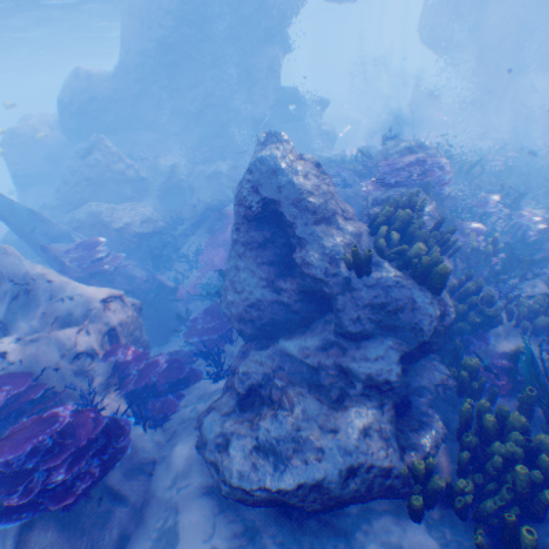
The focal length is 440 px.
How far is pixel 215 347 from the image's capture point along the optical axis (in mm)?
10310

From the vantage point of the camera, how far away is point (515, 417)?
5.71 meters

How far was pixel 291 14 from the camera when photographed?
2070 cm

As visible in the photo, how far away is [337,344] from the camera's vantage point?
7006 mm

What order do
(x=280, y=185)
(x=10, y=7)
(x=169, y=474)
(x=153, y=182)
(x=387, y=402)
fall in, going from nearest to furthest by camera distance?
(x=387, y=402) → (x=169, y=474) → (x=280, y=185) → (x=153, y=182) → (x=10, y=7)

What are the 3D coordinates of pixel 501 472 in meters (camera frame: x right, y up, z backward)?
(2.76, -2.36, -5.81)

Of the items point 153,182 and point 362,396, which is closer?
point 362,396

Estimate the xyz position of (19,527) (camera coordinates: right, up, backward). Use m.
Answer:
(-3.03, -2.95, -5.64)

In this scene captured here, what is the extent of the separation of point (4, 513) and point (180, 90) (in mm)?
21273

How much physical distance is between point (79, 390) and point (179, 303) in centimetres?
650

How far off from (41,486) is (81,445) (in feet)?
1.93

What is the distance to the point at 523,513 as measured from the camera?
5.51 meters

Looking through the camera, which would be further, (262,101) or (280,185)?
(262,101)

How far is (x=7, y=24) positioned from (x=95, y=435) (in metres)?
30.4

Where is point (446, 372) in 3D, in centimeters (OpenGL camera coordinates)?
(255, -140, -686)

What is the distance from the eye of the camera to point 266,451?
5.64 m

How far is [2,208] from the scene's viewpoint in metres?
16.6

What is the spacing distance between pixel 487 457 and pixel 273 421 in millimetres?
2676

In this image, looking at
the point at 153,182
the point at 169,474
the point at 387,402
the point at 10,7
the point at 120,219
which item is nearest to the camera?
the point at 387,402

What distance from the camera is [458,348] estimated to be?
23.6ft

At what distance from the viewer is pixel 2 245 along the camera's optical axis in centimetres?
967

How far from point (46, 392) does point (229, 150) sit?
17.7 metres
